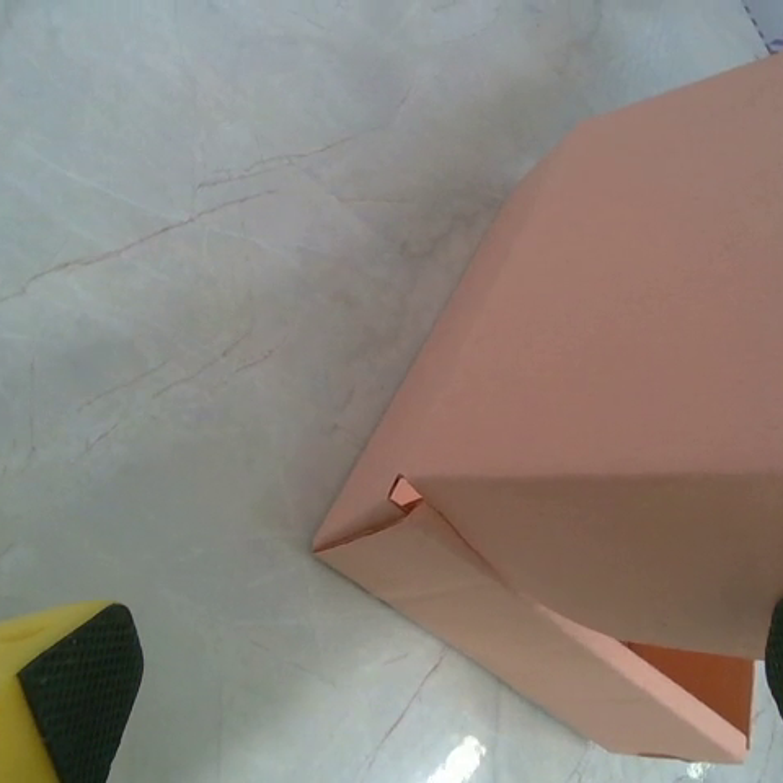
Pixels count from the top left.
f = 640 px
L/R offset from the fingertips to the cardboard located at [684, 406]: right by 3 cm
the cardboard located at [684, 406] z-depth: 9 cm
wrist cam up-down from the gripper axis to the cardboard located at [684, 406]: up by 3 cm
